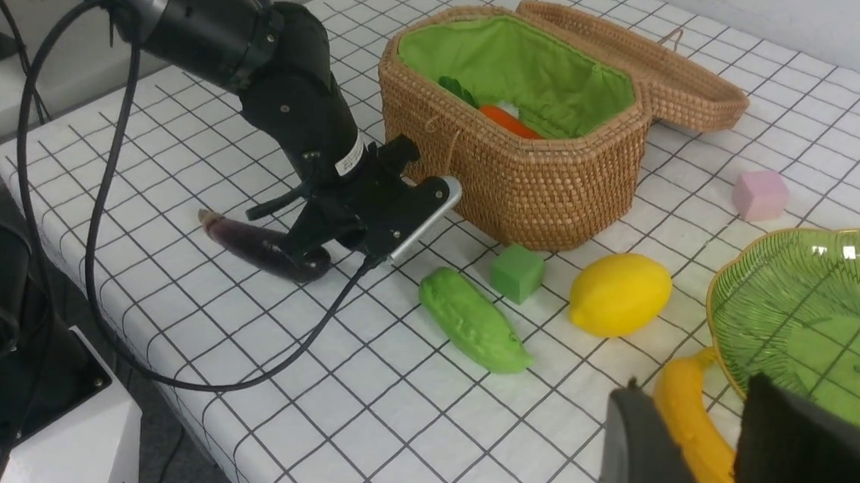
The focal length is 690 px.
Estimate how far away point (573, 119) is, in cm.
71.0
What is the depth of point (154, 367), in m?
0.635
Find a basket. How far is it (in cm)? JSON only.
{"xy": [549, 189], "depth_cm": 60.0}
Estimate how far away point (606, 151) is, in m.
0.586
